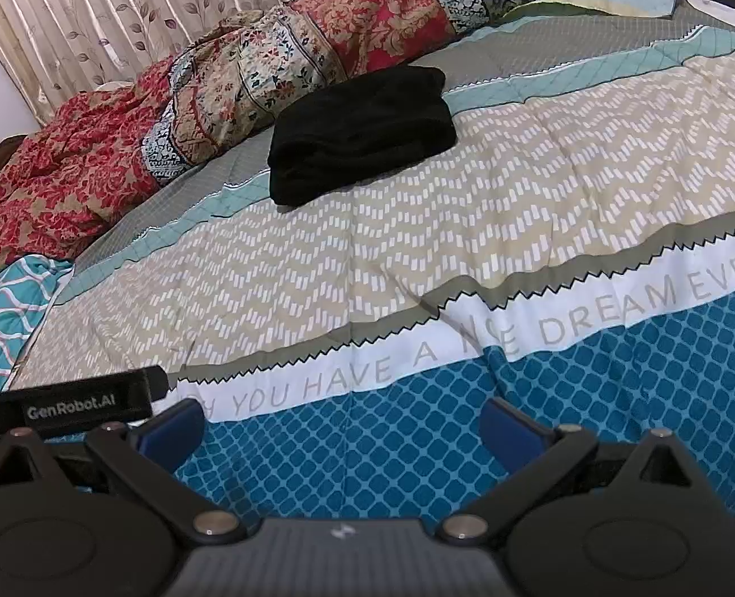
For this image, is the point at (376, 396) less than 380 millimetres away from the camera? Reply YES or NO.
YES
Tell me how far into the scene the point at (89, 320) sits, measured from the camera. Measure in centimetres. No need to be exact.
Somewhere near 54 centimetres.
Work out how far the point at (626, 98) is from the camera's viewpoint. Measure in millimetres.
353 millimetres from the camera.
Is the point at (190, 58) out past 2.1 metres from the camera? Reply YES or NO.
NO
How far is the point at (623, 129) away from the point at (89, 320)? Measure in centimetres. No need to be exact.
It comes to 72 centimetres.
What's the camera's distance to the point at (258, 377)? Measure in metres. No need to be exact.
The camera is 0.32 metres from the point at (258, 377).
